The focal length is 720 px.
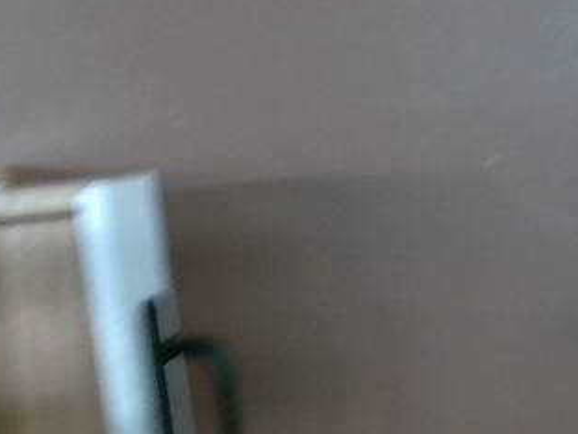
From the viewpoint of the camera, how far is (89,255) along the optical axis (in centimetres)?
28.1

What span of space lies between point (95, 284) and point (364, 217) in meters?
0.217

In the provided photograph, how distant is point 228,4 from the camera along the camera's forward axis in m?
0.450

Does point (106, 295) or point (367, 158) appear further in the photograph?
point (367, 158)

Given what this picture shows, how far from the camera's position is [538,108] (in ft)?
1.444

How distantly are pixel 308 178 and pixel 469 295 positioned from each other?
0.128 m

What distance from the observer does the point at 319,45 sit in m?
0.448

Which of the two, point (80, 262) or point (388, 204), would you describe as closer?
point (80, 262)

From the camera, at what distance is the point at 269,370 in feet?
1.555

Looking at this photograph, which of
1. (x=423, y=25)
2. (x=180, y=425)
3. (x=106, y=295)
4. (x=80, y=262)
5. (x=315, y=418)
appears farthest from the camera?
(x=315, y=418)

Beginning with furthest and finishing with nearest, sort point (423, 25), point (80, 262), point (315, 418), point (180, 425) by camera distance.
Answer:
point (315, 418), point (423, 25), point (80, 262), point (180, 425)

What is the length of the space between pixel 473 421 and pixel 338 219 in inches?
6.35

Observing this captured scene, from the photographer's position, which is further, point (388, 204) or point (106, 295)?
point (388, 204)

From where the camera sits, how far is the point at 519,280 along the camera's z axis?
1.485ft

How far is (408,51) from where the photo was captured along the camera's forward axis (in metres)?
0.443

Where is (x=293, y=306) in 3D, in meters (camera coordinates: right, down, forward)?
(0.003, 0.059, 0.468)

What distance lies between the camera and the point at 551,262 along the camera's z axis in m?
0.449

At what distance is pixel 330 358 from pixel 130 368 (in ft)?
0.661

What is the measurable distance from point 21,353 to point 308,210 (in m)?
0.193

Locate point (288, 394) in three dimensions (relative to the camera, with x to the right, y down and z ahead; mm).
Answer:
(0, 118, 475)

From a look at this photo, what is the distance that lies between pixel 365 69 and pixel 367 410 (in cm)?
22.1

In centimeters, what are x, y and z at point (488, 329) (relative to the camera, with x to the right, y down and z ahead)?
(12.9, 7.3, 45.8)

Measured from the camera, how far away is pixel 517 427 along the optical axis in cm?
46.3
